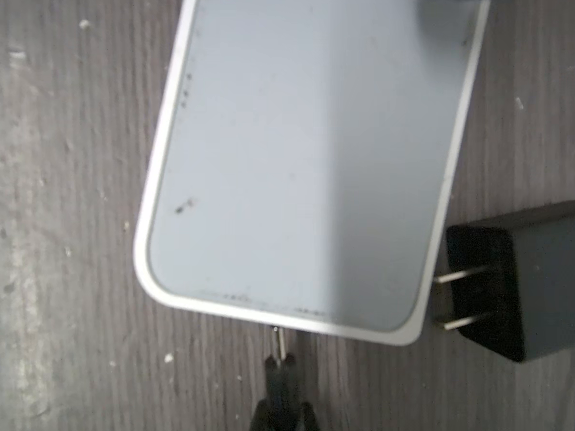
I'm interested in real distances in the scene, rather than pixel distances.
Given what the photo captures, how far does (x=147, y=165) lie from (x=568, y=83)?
144 mm

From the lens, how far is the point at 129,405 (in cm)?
8.8

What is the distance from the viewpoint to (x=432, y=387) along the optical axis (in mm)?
106

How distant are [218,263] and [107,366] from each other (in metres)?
0.041

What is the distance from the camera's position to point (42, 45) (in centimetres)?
8.5

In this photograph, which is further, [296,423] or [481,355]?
[481,355]

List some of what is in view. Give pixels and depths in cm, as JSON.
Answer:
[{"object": "plug", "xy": [280, 376], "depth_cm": 8.2}, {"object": "black power adapter", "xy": [570, 277], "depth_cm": 8.5}]

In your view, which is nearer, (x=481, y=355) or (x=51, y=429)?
(x=51, y=429)

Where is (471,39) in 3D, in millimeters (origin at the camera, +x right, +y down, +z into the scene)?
(59, -53, 106)

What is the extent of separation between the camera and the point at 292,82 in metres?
0.089

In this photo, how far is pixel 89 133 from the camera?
86 millimetres

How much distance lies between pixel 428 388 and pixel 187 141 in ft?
0.345

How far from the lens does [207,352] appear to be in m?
0.092

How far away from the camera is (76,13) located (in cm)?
8.6

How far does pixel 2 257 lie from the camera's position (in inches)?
3.24

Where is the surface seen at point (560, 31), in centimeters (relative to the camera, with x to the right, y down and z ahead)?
(9.6, -6.0, 11.5)

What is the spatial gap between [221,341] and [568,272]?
0.097 meters
